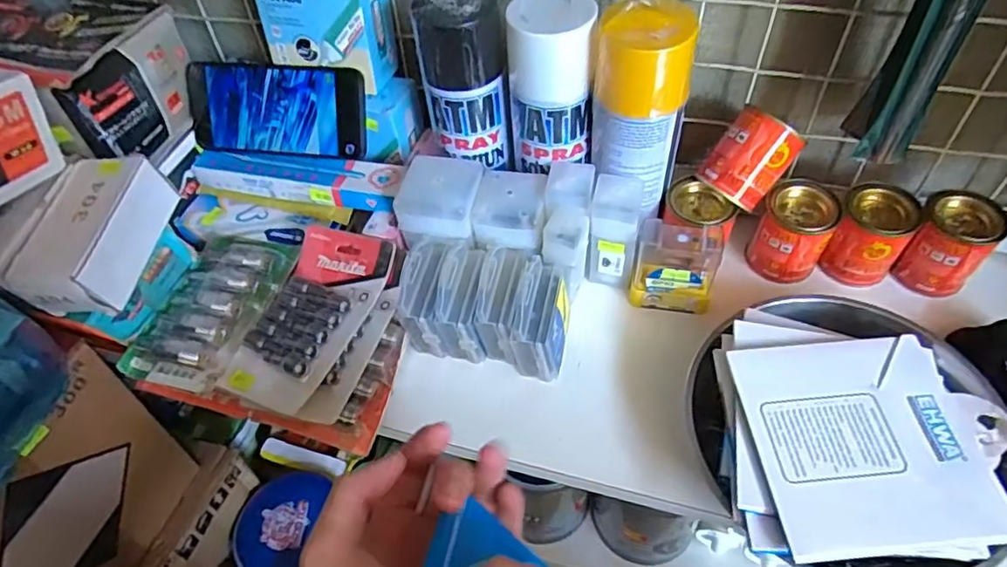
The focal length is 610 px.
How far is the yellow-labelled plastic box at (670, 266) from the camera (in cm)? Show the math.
Endpoints: (683, 226), (667, 310)
True size ≈ 6.7 cm
Apparent size = √((683 - 667)² + (310 - 226)²) = 86 px
Depth = focal length · true size / apparent size = 610 · 6.7 / 86 = 47.5 cm
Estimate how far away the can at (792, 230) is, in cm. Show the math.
Endpoints: (814, 181), (769, 280)
True size ≈ 8.8 cm
Apparent size = √((814 - 769)² + (280 - 181)²) = 109 px
Depth = focal length · true size / apparent size = 610 · 8.8 / 109 = 49.2 cm
